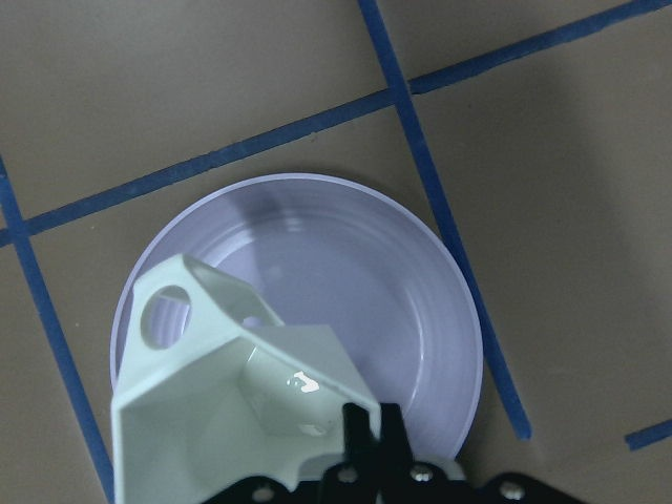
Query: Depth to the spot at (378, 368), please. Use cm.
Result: roughly 27.9 cm
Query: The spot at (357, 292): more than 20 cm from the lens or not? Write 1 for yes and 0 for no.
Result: 1
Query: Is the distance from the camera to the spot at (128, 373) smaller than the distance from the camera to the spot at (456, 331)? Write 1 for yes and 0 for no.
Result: 1
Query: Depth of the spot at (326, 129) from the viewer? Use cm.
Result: roughly 28.1 cm
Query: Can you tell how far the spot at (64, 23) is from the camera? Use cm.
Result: roughly 28.1 cm
